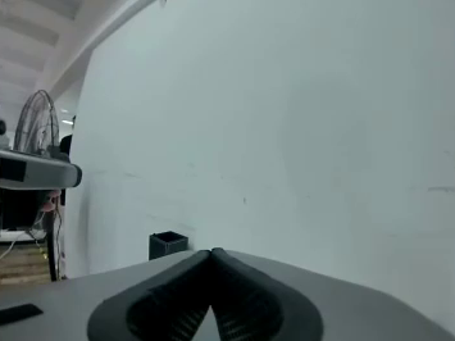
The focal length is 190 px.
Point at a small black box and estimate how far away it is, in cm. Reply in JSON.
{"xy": [169, 244], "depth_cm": 53.6}
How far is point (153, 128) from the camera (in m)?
0.820
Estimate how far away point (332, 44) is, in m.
0.451
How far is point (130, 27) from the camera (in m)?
1.202
